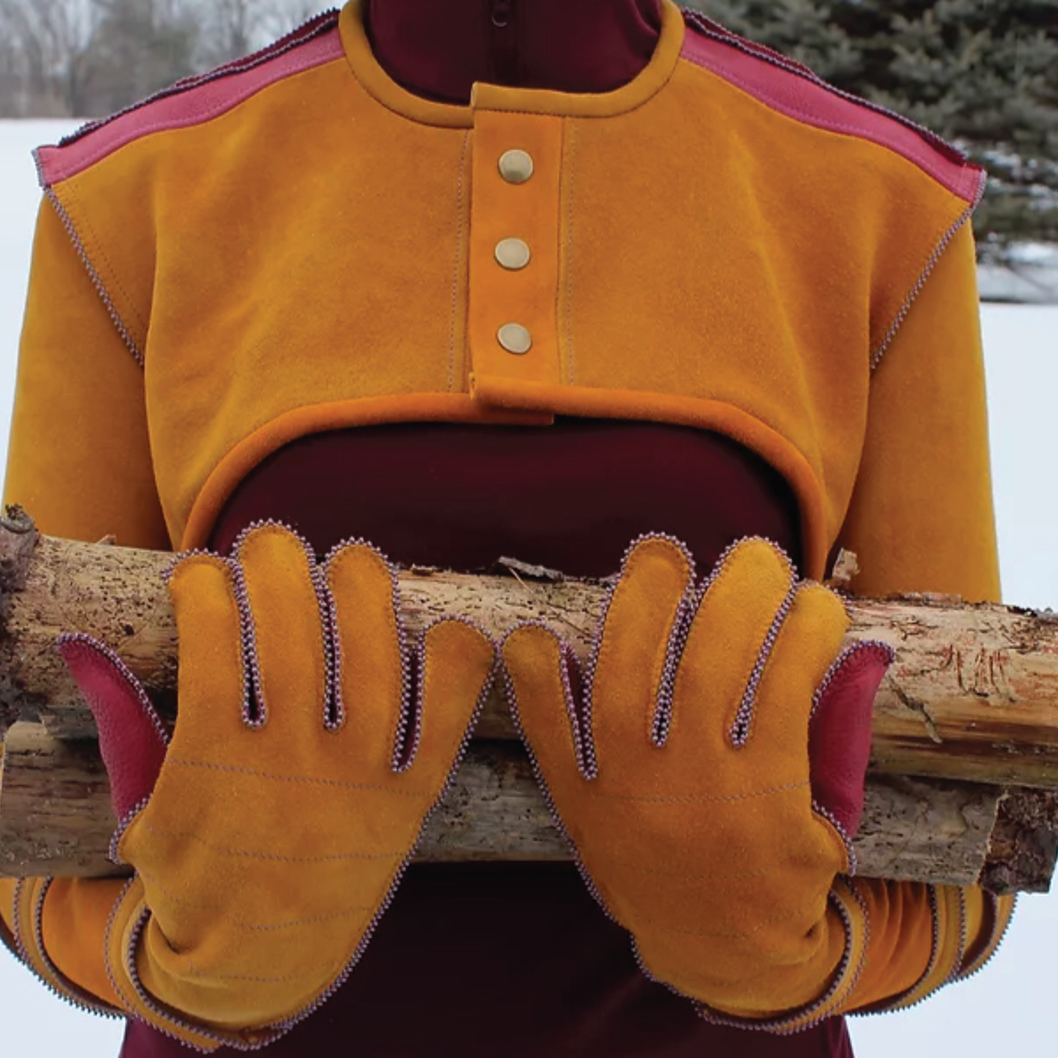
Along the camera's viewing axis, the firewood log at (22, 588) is 95.9 centimetres out.
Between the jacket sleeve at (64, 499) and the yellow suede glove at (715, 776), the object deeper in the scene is the jacket sleeve.
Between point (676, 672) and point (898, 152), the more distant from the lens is point (898, 152).
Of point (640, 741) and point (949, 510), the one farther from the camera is point (949, 510).
